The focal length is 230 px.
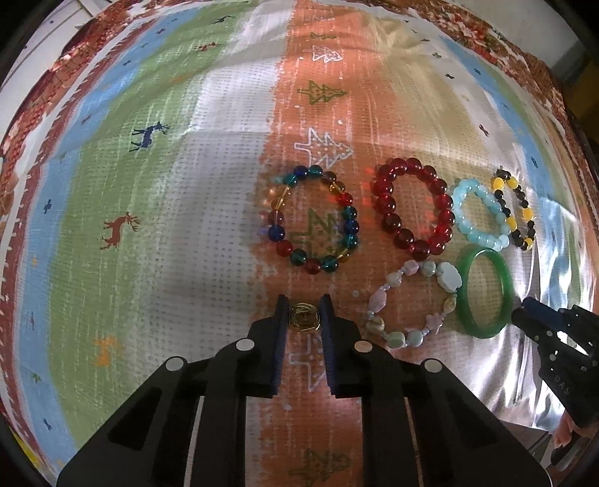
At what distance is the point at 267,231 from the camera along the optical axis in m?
0.132

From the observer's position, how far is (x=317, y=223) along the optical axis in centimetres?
13.7

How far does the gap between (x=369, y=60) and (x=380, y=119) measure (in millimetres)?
113

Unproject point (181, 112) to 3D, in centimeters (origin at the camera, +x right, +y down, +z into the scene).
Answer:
(-10.1, -11.1, 14.7)

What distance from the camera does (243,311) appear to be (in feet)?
0.386

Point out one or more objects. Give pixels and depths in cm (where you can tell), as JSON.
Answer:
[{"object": "small gold wire ring", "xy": [304, 318]}, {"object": "tablecloth", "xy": [150, 187], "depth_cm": 12.9}]

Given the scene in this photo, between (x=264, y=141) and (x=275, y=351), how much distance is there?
13.5 centimetres

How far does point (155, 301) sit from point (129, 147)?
129 millimetres

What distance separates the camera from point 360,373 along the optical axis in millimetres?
65

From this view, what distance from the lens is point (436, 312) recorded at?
0.425ft

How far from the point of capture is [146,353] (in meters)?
0.102

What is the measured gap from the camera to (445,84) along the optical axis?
0.654 feet

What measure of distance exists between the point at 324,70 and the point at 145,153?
0.590 ft

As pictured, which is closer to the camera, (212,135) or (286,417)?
(286,417)

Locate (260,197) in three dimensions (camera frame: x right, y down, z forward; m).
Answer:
(-0.026, -0.030, 0.137)

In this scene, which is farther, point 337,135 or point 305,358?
point 337,135

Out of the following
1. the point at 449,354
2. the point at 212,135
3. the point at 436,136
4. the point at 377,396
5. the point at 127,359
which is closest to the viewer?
the point at 377,396

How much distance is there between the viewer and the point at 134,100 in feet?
0.489
